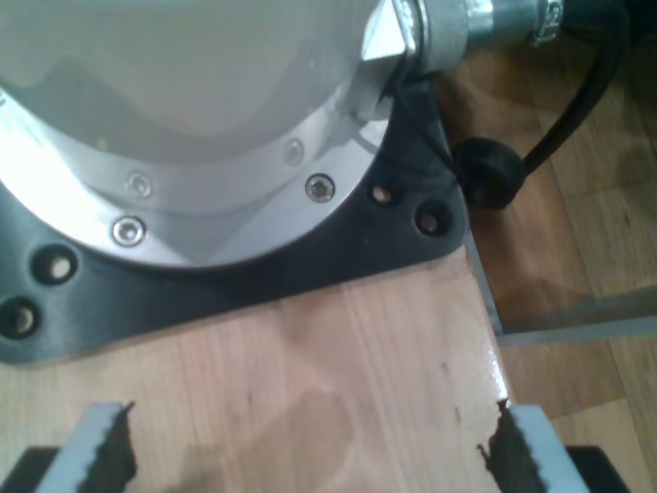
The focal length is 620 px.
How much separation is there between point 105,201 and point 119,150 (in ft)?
0.114

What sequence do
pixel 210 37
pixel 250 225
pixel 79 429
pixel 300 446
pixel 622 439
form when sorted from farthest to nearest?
pixel 622 439
pixel 300 446
pixel 250 225
pixel 79 429
pixel 210 37

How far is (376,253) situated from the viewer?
194mm

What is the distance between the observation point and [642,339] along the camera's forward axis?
1.048m

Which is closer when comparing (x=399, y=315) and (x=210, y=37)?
(x=210, y=37)

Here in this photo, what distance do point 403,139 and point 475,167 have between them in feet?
0.080

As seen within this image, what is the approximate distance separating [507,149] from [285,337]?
0.091 meters

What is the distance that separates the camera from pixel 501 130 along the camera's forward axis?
3.626ft

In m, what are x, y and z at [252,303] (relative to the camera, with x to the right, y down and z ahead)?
(-0.021, 0.014, 0.168)

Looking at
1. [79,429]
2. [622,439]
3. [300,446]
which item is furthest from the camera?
[622,439]

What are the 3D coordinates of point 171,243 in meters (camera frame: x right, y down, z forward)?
(-0.040, -0.002, 0.159)

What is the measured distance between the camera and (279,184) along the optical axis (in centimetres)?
13.1

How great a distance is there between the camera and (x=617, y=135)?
3.534 ft

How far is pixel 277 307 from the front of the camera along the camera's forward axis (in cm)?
19.1

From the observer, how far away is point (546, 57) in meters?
1.134

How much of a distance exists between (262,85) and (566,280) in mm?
1027

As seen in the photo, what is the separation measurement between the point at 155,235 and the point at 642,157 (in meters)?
1.097

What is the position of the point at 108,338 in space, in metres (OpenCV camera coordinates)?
(-0.063, 0.025, 0.179)

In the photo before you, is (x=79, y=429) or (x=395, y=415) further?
(x=395, y=415)

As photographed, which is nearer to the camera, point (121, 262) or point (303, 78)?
point (303, 78)

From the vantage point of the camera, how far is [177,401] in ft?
0.599

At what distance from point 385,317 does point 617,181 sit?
0.995m

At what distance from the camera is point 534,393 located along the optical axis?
1015 mm
